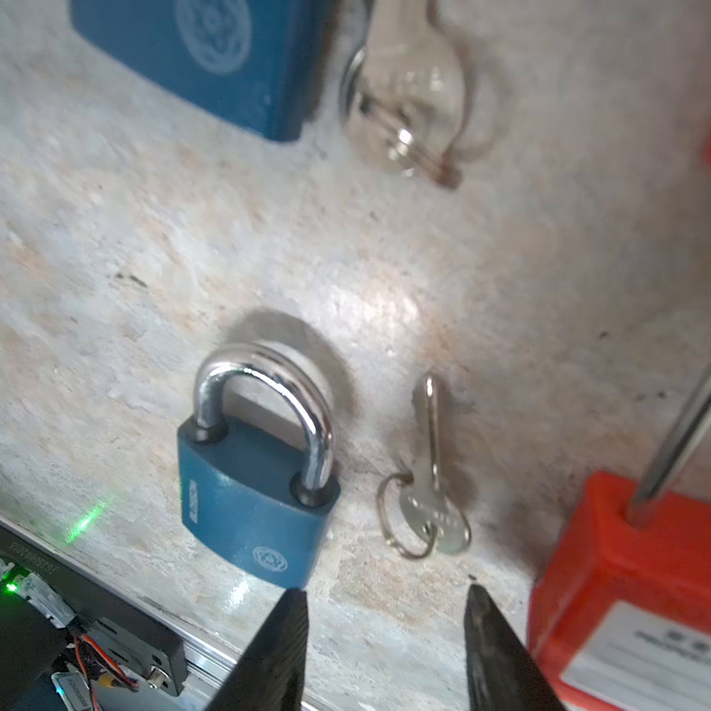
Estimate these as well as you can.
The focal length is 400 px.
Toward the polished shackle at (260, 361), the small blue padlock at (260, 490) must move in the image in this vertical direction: up.
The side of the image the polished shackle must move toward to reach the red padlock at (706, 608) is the right.
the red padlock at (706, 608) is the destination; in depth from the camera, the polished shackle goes closer
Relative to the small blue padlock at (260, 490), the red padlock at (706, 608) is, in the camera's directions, 0.078 meters right, 0.007 meters down and 0.038 meters back.
